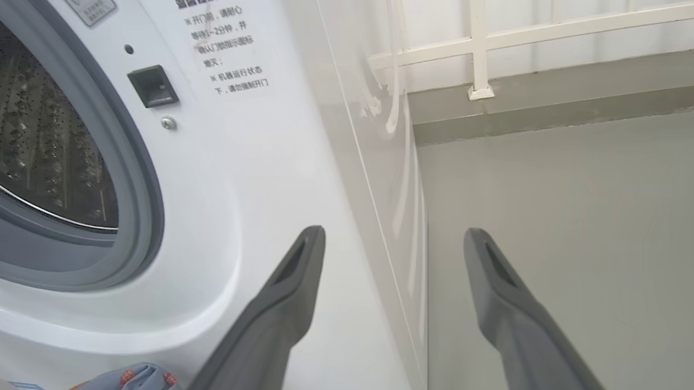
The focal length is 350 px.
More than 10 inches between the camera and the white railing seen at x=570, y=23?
yes
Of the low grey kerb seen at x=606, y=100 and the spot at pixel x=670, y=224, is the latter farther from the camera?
no
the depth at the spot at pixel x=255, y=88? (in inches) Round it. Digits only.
7
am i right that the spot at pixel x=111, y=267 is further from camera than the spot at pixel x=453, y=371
no
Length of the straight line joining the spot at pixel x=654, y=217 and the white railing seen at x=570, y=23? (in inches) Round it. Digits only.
20
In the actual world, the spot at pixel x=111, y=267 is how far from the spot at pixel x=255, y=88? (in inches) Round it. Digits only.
10
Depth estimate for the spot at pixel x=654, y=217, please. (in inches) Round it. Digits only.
22
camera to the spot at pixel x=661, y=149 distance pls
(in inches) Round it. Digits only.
28
